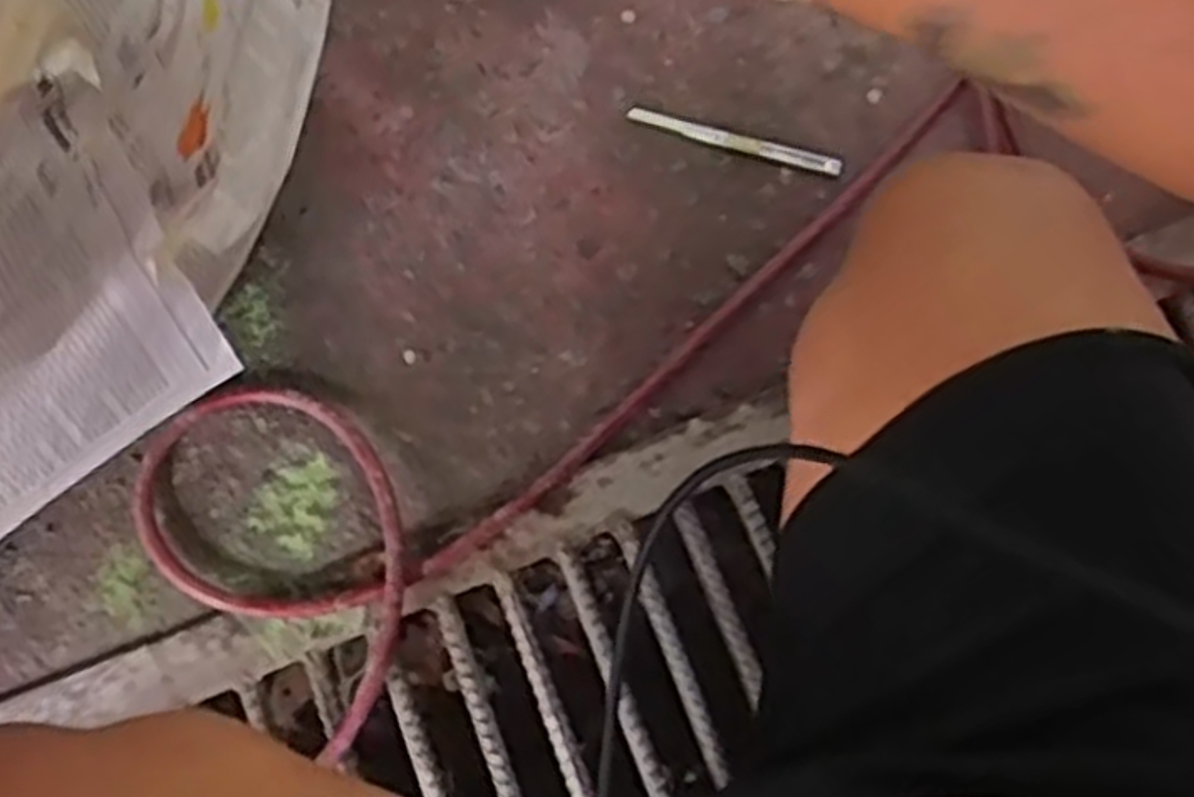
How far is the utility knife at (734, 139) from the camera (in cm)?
86.2
